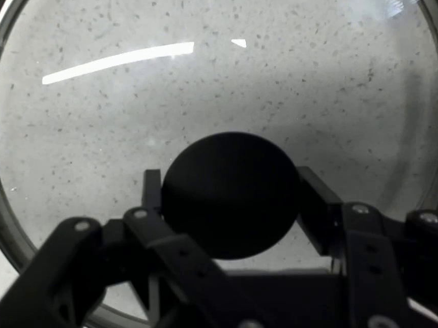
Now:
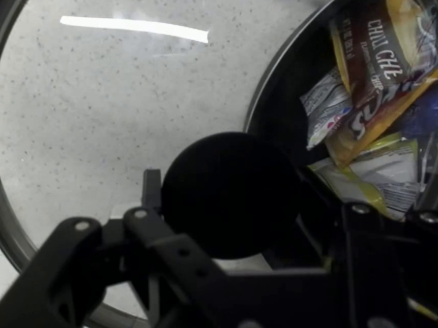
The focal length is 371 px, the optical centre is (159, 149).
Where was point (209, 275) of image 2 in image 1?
on the gripper
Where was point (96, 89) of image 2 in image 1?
hidden
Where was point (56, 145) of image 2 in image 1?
hidden
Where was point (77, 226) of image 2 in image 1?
on the gripper
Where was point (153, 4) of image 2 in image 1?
[311, 49]
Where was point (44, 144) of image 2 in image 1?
hidden
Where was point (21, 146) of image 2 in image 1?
hidden
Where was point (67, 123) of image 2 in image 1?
hidden
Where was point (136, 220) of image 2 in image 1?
on the gripper
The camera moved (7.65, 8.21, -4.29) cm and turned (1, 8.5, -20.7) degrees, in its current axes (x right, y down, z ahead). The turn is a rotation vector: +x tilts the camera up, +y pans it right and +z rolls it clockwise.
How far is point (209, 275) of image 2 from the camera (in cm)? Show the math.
In image 1: it moves with the camera, so can't triangulate
Depth ≈ 8.5 cm
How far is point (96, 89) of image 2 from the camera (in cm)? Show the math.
In image 1: hidden, so can't triangulate
Depth ≈ 29.9 cm
